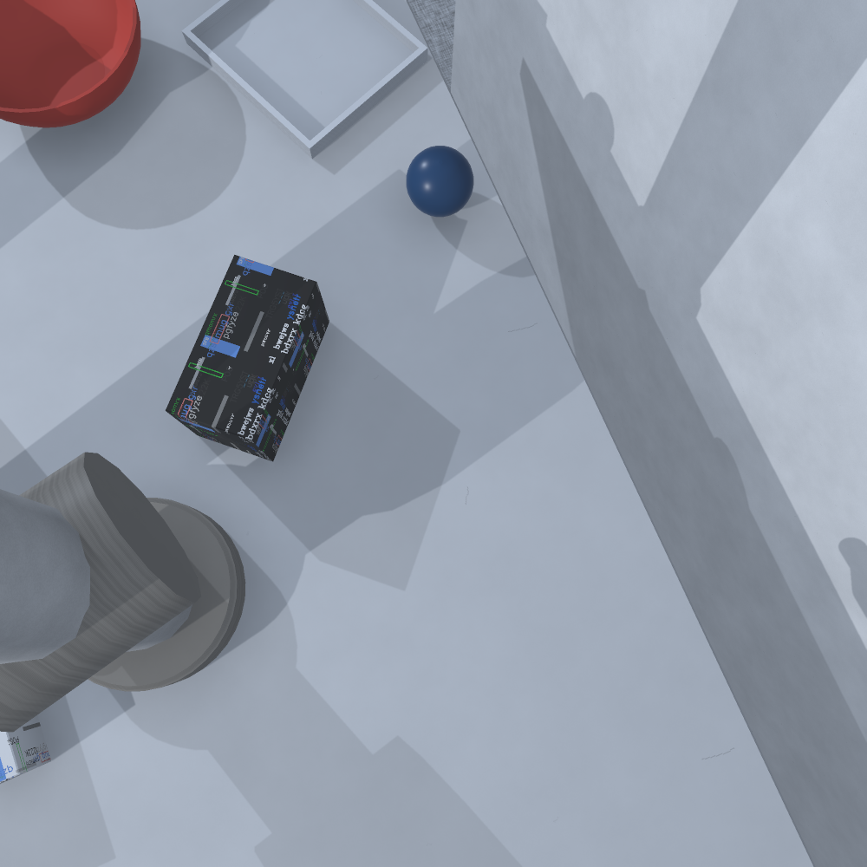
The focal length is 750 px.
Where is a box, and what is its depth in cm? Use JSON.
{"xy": [251, 358], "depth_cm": 53.6}
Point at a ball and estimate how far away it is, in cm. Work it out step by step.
Pixel: (440, 181)
Edges: (424, 212), (456, 149)
Apparent size = √((456 − 424)² + (212 − 149)²) = 71 px
Real size ≈ 5.6 cm
Distance = focal length × real size ÷ apparent size = 750 × 5.6 ÷ 71 = 59.2 cm
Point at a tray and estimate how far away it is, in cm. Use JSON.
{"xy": [307, 60], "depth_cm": 68.1}
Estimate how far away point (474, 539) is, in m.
0.589
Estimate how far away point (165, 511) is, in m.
0.555
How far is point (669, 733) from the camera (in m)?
0.558
